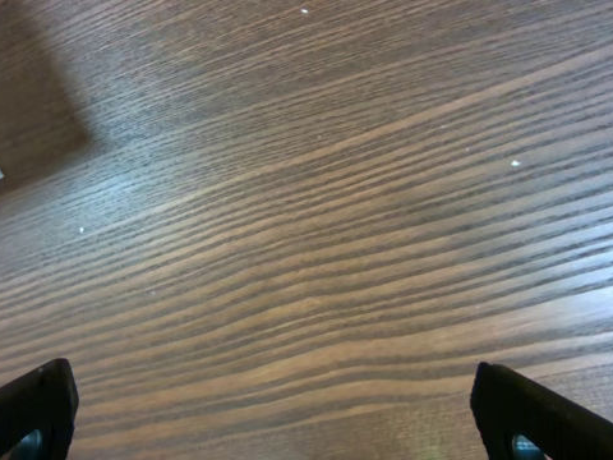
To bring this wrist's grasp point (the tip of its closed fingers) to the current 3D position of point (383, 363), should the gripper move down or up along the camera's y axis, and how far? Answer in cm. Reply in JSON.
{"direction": "down", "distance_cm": 3.8}

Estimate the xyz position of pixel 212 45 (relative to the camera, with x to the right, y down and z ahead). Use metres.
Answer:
(-0.043, -0.085, 0.187)

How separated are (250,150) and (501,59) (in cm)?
11.6

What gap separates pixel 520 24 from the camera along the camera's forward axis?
0.173 metres

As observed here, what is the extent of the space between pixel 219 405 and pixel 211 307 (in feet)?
0.217

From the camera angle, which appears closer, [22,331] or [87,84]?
[87,84]

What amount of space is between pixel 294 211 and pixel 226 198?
0.035m

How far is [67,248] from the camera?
227 mm

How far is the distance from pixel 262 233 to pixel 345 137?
6.3cm

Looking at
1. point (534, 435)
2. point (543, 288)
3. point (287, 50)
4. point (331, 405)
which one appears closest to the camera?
point (534, 435)

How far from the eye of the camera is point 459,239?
0.203 meters

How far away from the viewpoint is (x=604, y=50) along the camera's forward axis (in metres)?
0.173

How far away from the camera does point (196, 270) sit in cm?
22.2

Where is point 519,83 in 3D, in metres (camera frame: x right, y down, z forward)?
(0.090, -0.062, 0.180)

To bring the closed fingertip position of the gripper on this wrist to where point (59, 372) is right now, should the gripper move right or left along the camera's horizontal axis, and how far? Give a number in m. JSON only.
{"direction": "left", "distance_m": 0.046}

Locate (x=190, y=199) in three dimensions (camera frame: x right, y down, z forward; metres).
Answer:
(-0.060, -0.015, 0.210)

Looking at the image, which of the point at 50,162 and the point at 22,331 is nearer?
the point at 50,162

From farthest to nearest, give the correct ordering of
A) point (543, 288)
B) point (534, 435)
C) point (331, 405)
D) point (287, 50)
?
point (331, 405), point (543, 288), point (287, 50), point (534, 435)

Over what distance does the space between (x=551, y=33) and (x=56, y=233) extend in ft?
0.850

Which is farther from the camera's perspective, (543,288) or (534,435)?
(543,288)

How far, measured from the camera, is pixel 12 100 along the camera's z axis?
20.4 cm

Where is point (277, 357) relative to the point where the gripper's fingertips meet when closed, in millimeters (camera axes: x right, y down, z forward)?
(-11, 37, 138)

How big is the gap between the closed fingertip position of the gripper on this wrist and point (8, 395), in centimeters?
5.4

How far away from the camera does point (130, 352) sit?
24.3cm

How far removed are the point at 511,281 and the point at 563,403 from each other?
14.0 centimetres

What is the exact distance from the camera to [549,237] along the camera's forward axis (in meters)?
0.198

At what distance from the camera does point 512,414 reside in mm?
85
